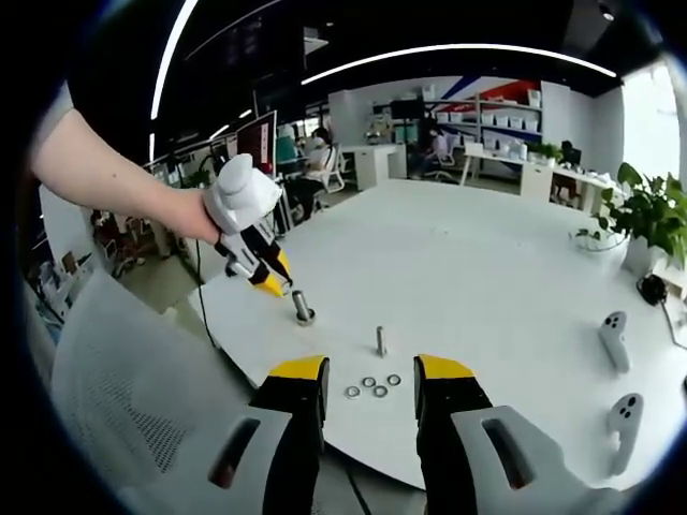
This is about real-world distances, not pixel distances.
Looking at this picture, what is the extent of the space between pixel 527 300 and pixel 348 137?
644.1 cm

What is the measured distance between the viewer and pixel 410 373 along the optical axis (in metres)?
0.282

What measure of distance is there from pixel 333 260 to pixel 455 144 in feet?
19.797

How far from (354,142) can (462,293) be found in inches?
249.47

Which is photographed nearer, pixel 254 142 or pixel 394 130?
pixel 254 142

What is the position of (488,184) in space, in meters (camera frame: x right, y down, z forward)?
(2.739, -1.607, 4.176)

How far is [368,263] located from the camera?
0.535m

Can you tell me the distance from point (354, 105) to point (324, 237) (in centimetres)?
632.6

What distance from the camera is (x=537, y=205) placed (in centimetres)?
79.8

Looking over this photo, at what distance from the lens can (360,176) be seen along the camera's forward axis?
4.008 meters

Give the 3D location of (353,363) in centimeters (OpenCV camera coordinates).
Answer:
(-1.2, 15.4, 30.8)

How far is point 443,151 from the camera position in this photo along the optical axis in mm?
4594

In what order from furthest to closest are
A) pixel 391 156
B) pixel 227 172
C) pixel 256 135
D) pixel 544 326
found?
pixel 391 156, pixel 256 135, pixel 544 326, pixel 227 172

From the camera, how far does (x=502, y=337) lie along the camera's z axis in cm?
30.4

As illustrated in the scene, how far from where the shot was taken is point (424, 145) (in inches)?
168.27

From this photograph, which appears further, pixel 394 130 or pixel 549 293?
pixel 394 130

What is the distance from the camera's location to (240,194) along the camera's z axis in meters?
0.198
